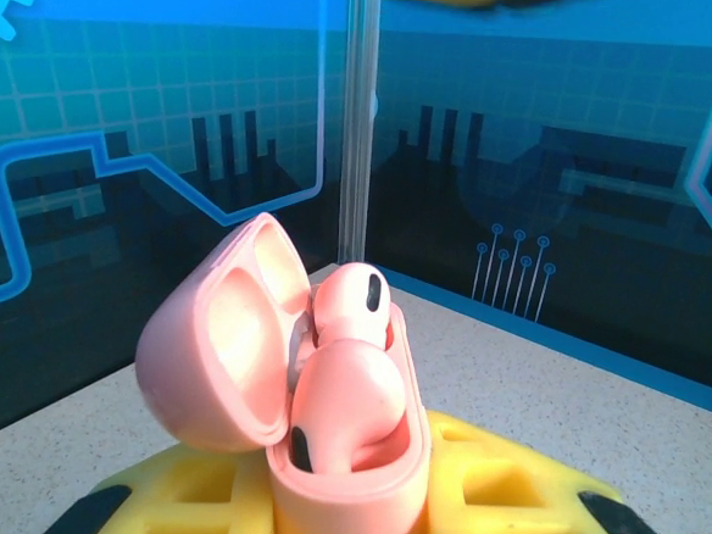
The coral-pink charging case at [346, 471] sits 6cm from the camera.
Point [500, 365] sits 65cm from the camera.
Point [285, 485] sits 5cm from the camera.
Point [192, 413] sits 5cm from the camera.
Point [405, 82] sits 77cm from the camera.
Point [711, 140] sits 56cm from the camera.
